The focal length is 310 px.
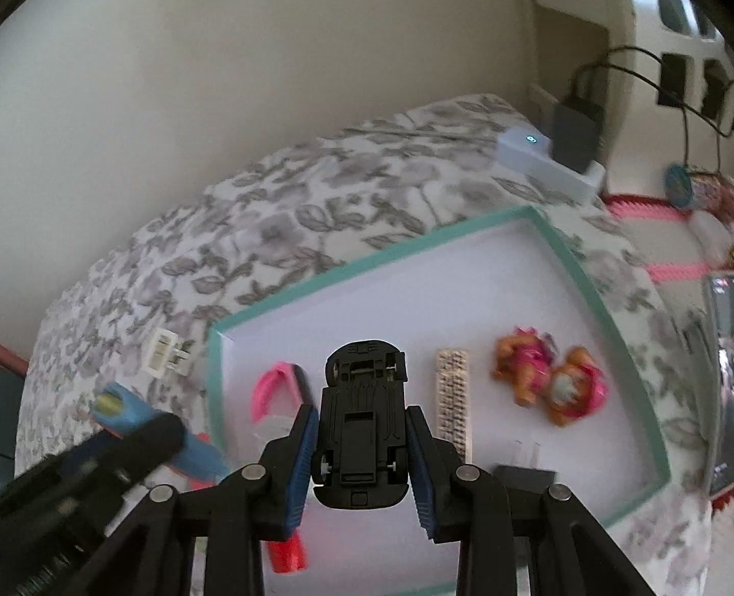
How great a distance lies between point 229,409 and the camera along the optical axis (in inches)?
8.97

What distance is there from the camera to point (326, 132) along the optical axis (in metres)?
0.437

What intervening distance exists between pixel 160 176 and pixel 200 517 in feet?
1.955

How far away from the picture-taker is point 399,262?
0.811 feet

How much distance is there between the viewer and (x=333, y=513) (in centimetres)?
17.2

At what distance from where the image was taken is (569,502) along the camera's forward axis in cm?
5.7

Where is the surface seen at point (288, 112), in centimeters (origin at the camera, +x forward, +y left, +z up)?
(41.9, 11.9, 29.4)

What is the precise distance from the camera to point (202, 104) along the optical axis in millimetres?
381

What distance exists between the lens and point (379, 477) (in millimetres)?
94

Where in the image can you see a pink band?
(275, 385)

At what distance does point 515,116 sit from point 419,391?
0.390 metres

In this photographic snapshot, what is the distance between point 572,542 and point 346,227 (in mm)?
300

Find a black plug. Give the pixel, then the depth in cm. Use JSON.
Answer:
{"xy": [524, 477], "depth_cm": 13.3}

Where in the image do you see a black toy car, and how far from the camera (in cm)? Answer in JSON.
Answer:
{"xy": [362, 421], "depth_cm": 10.4}

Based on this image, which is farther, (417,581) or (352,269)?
(352,269)

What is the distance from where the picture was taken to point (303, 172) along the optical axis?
38.5 centimetres

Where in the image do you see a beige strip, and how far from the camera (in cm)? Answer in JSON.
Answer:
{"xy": [453, 395], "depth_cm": 18.0}

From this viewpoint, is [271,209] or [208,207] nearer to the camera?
[271,209]

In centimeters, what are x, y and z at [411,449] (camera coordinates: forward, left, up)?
(9.5, -1.5, -5.0)

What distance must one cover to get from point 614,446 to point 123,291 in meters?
0.634

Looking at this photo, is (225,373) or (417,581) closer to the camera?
(417,581)
